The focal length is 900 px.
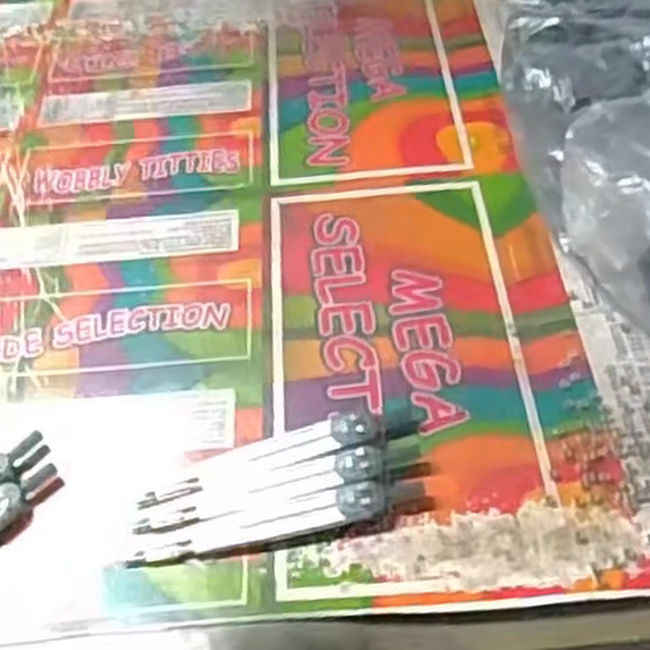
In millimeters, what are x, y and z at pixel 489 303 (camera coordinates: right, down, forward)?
(76, -10, 416)

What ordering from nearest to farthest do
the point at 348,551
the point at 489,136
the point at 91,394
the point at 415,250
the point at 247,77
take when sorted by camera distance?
1. the point at 348,551
2. the point at 91,394
3. the point at 415,250
4. the point at 489,136
5. the point at 247,77

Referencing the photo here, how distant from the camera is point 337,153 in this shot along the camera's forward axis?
0.492 meters

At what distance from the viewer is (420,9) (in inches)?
22.87

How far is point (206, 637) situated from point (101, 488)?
0.081 metres

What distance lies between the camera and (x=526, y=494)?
352mm

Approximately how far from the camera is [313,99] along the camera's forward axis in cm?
52.6

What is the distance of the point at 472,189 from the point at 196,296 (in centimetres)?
15.3

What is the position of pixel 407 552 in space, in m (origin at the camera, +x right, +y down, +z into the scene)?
(0.030, 0.083, 0.340)

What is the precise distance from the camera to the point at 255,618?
0.323 m

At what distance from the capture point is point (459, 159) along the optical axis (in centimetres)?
48.2

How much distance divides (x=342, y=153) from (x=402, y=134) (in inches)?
1.44

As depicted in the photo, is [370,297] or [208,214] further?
[208,214]

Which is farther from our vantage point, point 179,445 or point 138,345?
point 138,345

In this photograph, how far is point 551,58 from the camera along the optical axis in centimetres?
47.4

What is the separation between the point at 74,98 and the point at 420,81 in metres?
0.209

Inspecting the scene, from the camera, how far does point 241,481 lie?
1.172 feet

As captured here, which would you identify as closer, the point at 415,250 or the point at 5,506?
the point at 5,506

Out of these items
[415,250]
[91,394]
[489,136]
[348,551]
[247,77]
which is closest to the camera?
[348,551]

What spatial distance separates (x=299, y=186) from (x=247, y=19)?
6.84 inches

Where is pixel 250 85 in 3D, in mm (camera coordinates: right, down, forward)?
(-45, -146, 539)

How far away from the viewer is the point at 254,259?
1.457ft

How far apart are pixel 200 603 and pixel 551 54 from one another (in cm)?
33.0
